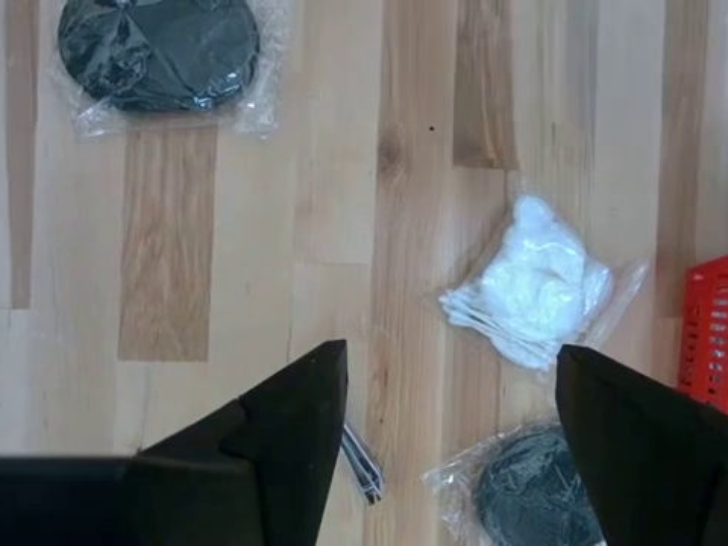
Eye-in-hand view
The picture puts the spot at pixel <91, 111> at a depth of 270 millimetres.
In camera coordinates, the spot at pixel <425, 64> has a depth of 280 millimetres.
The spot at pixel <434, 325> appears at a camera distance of 281 millimetres.
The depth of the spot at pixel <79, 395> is 270 millimetres.
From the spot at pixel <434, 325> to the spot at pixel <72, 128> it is 220 millimetres.
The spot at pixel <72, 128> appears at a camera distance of 270 millimetres.
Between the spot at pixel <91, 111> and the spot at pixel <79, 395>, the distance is 149 millimetres.
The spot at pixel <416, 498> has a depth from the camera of 281 millimetres.
